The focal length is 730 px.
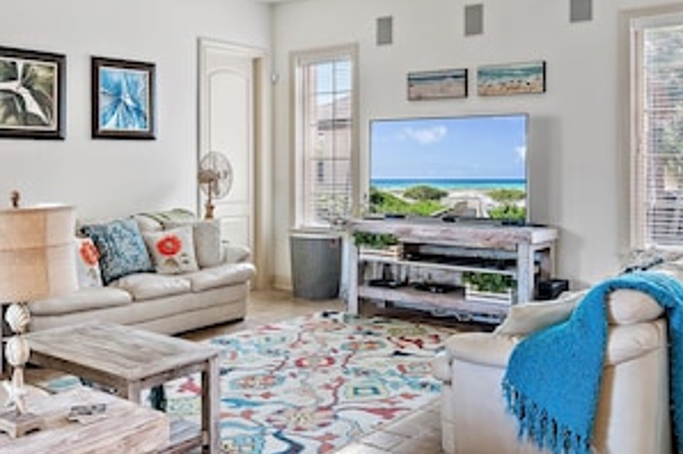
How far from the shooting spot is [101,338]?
3.49 meters

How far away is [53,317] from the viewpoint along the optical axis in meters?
4.54

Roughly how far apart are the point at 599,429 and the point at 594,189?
306 cm

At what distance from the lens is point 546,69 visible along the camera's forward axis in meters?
5.79

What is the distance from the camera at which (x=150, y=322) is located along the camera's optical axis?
5.14 meters

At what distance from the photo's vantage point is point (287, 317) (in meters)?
6.10

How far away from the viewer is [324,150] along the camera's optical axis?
280 inches

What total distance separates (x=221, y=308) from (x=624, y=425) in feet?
11.4

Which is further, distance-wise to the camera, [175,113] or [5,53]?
[175,113]

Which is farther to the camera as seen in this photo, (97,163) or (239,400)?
(97,163)

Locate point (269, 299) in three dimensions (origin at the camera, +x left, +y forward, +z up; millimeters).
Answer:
(687, 6895, -653)

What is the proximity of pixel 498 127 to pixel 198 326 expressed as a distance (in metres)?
2.76

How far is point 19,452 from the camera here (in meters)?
1.94

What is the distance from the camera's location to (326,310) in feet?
20.9

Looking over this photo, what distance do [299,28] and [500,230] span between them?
3016mm

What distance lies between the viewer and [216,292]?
568cm

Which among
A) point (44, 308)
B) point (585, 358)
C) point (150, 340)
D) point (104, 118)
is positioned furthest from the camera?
point (104, 118)

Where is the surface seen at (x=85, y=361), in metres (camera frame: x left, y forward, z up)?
(1.09, 3.11, -0.56)

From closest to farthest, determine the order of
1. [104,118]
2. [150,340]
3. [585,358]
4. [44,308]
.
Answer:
[585,358], [150,340], [44,308], [104,118]

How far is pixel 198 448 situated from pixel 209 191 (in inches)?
138

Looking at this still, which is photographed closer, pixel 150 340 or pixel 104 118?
pixel 150 340

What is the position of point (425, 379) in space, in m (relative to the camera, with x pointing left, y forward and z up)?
(-0.48, 4.51, -0.89)

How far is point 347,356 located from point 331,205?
2.40 meters
